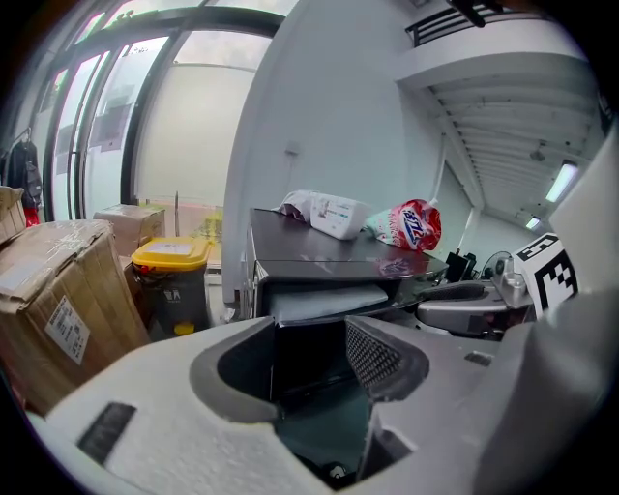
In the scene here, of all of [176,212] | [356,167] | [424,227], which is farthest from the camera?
[356,167]

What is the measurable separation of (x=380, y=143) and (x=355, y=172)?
404 mm

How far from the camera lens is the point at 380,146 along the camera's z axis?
1.065m

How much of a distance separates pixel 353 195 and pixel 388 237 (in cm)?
80.2

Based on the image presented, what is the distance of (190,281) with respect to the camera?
1.901 feet

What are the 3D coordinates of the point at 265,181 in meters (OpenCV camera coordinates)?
(-0.282, -0.414, 0.876)

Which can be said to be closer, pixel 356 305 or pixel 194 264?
pixel 356 305

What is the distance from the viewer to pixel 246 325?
0.092 m

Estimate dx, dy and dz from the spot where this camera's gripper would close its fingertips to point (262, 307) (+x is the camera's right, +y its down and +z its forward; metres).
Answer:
(-0.058, 0.015, 0.035)

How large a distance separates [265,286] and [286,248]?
0.080 metres

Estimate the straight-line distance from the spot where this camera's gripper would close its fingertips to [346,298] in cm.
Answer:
6.3

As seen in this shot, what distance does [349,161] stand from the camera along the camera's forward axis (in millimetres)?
1026

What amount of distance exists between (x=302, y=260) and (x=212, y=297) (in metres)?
1.244

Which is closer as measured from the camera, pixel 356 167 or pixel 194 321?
pixel 194 321

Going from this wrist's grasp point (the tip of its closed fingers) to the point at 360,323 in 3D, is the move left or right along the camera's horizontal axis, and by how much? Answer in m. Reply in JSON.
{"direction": "right", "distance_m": 0.029}

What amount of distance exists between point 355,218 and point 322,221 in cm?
9.0

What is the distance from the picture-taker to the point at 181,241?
0.669 meters

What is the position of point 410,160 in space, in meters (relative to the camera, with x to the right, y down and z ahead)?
(1.088, -0.912, 1.236)

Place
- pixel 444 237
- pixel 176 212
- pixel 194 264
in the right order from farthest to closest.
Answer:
pixel 444 237 → pixel 176 212 → pixel 194 264

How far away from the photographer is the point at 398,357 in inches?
2.18

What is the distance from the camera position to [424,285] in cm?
24.7

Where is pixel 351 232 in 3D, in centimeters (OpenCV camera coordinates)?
(9.9, -2.9, 32.8)

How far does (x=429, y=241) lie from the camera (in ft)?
1.457

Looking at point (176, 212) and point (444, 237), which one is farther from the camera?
point (444, 237)

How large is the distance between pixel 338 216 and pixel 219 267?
51.34 inches

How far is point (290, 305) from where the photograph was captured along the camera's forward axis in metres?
0.142

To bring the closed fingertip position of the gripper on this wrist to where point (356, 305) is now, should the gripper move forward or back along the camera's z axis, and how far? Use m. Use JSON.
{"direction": "forward", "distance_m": 0.044}
